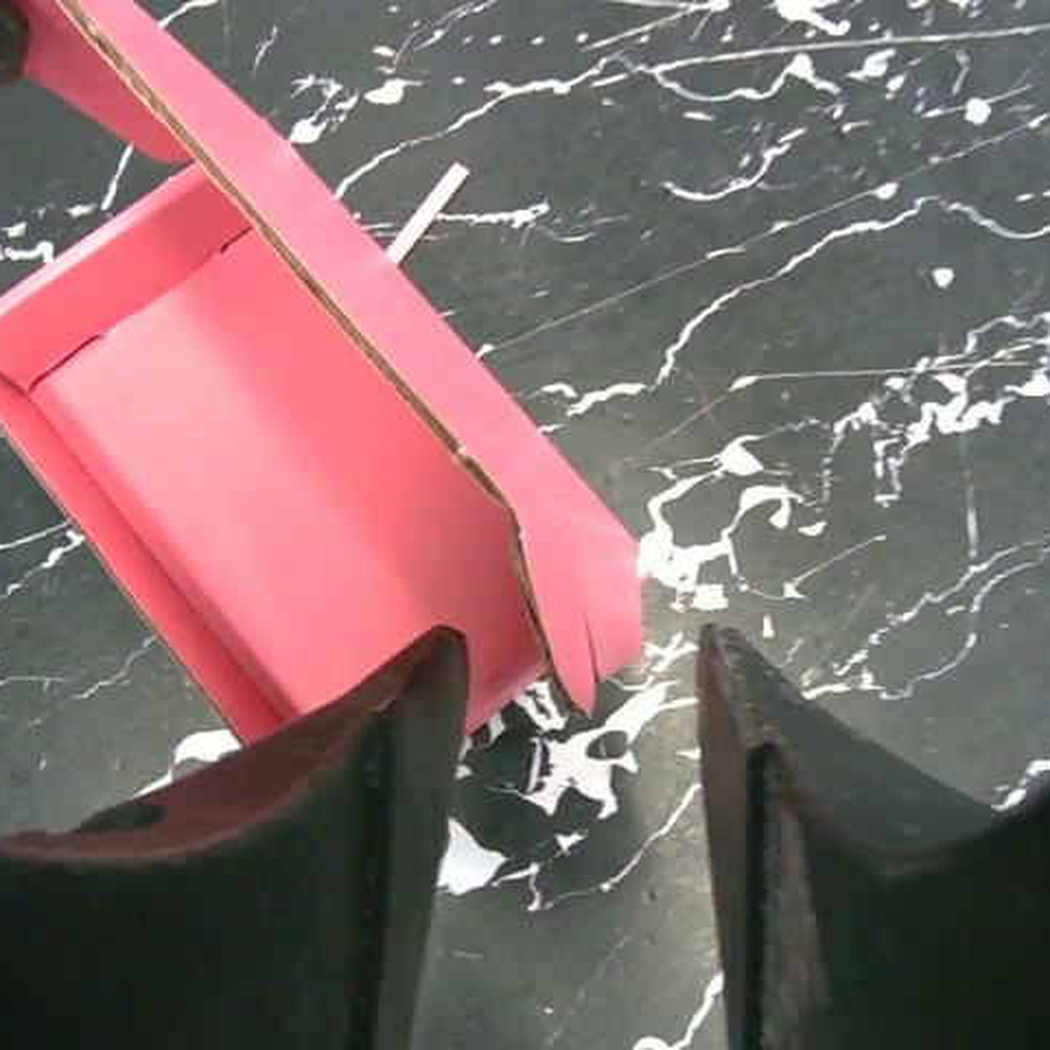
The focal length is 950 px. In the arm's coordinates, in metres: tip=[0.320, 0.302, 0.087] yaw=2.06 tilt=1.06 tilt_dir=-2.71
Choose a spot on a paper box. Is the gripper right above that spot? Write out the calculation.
Paper box: pixel (318, 491)
Where the gripper would land: (553, 668)
Gap right in the image: about -0.052 m
Gap up in the image: about 0.037 m
Image right, in the arm's axes = (cos(yaw), sin(yaw)) = (cos(2.06), sin(2.06)) = (-0.470, 0.883)
Image up, in the arm's axes = (-sin(yaw), cos(yaw)) = (-0.883, -0.470)
Move = gap right * image right + gap up * image up = -0.052 * (-0.470, 0.883) + 0.037 * (-0.883, -0.470) = (-0.008, -0.063) m
Goal = tip + move = (0.320, 0.302) + (-0.008, -0.063) = (0.312, 0.239) m
Distance to move = sqrt((-0.008)^2 + (-0.063)^2) = 0.064 m
Lined up (within 0.02 m)? 0.064 >= 0.02, so no
